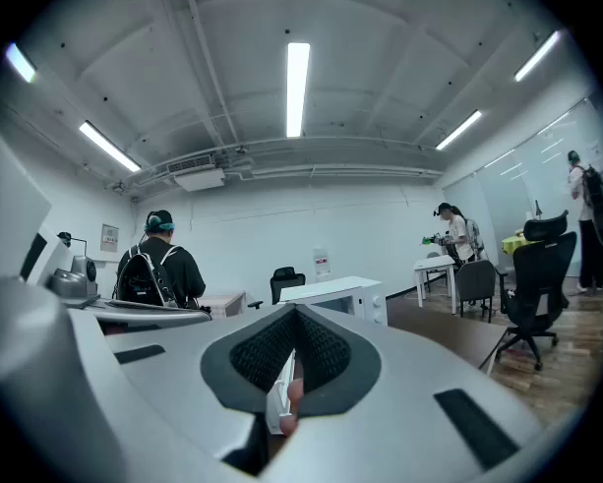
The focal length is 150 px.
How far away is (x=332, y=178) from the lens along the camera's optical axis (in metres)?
3.081

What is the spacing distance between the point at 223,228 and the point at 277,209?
1144 mm

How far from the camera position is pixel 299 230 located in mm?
2831

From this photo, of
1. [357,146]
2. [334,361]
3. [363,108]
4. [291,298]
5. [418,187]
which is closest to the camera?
[334,361]

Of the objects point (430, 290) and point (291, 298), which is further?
point (430, 290)

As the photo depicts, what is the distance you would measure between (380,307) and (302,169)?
2558 millimetres

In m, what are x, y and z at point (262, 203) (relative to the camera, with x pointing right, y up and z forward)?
(-0.789, 0.768, 2.858)

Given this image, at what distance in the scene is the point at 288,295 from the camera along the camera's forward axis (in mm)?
653

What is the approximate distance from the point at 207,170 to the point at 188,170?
0.340 meters

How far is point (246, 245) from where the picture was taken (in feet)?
8.880

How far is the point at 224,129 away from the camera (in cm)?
204.0

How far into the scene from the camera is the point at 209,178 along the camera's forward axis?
2308 mm

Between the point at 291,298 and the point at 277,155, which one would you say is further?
the point at 277,155

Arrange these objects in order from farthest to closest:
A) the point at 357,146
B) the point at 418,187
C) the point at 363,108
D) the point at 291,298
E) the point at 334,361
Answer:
the point at 418,187 > the point at 357,146 > the point at 363,108 > the point at 291,298 > the point at 334,361

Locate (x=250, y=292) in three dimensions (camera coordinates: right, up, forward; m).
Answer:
(-0.932, -0.943, 2.574)

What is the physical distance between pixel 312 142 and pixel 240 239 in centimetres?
239.0

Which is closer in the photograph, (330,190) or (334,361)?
(334,361)

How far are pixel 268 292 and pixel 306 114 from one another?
3391mm

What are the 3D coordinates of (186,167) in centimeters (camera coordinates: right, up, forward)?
(-194.4, 123.1, 195.7)

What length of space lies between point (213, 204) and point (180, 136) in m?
1.455

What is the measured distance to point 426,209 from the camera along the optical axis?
3.217 m

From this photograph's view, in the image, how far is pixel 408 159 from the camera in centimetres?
309.6

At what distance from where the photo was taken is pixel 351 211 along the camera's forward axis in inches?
117.58
